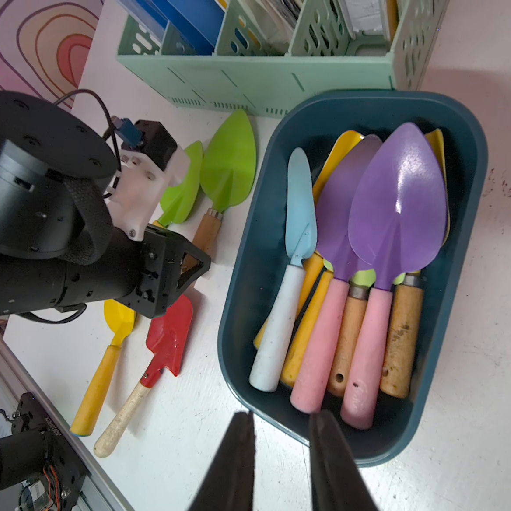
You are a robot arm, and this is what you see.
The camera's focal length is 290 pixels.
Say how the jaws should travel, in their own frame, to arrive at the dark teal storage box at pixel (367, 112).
right by 61 millimeters / up by 83 millimeters / forward by 195 millimeters
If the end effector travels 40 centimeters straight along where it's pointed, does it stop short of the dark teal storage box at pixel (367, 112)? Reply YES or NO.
NO
